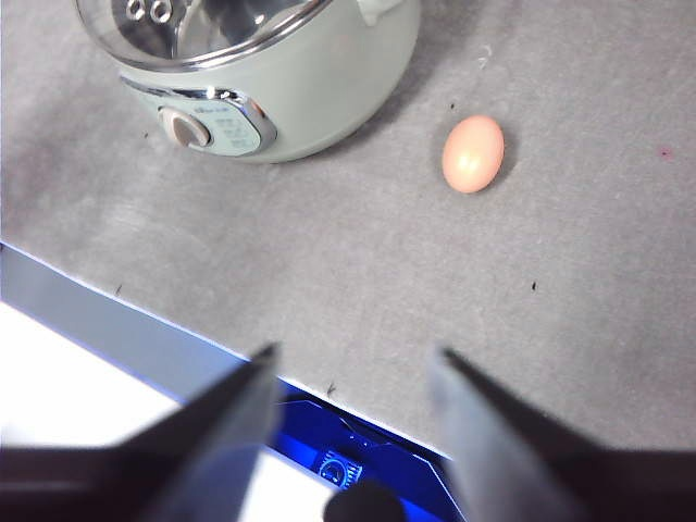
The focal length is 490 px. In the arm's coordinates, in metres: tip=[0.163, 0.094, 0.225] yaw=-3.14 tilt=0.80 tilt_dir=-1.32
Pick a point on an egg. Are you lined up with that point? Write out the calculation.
Egg: pixel (474, 146)
Where the gripper would land if lowered straight down: (430, 420)
Gap right in the image ≈ 0.044 m
Gap up in the image ≈ 0.183 m
Image right, in the arm's axes = (cos(yaw), sin(yaw)) = (cos(-3.14), sin(-3.14)) = (-1.000, -0.002)
Image up, in the arm's axes = (-sin(yaw), cos(yaw)) = (0.002, -1.000)
Move = gap right * image right + gap up * image up = 0.044 * (-1.000, -0.002) + 0.183 * (0.002, -1.000) = (-0.044, -0.183) m
Goal = tip + move = (0.163, 0.094) + (-0.044, -0.183) = (0.119, -0.089) m
Length of the move = sqrt((-0.044)^2 + (-0.183)^2) = 0.188 m
Lined up (within 0.02 m)? 0.188 >= 0.02, so no
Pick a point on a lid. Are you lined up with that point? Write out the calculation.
Lid: pixel (156, 35)
Where the gripper would land if lowered straight down: (430, 420)
Gap right in the image ≈ -0.203 m
Gap up in the image ≈ 0.298 m
Image right, in the arm's axes = (cos(yaw), sin(yaw)) = (cos(-3.14), sin(-3.14)) = (-1.000, -0.002)
Image up, in the arm's axes = (-sin(yaw), cos(yaw)) = (0.002, -1.000)
Move = gap right * image right + gap up * image up = -0.203 * (-1.000, -0.002) + 0.298 * (0.002, -1.000) = (0.204, -0.298) m
Goal = tip + move = (0.163, 0.094) + (0.204, -0.298) = (0.367, -0.204) m
Length of the move = sqrt(0.204^2 + (-0.298)^2) = 0.361 m
Lined up (within 0.02 m)? 0.361 >= 0.02, so no
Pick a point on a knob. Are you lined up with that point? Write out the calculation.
Knob: pixel (185, 129)
Where the gripper would land if lowered straight down: (430, 420)
Gap right in the image ≈ -0.160 m
Gap up in the image ≈ 0.197 m
Image right, in the arm's axes = (cos(yaw), sin(yaw)) = (cos(-3.14), sin(-3.14)) = (-1.000, -0.002)
Image up, in the arm's axes = (-sin(yaw), cos(yaw)) = (0.002, -1.000)
Move = gap right * image right + gap up * image up = -0.160 * (-1.000, -0.002) + 0.197 * (0.002, -1.000) = (0.160, -0.197) m
Goal = tip + move = (0.163, 0.094) + (0.160, -0.197) = (0.323, -0.103) m
Length of the move = sqrt(0.160^2 + (-0.197)^2) = 0.254 m
Lined up (within 0.02 m)? 0.254 >= 0.02, so no
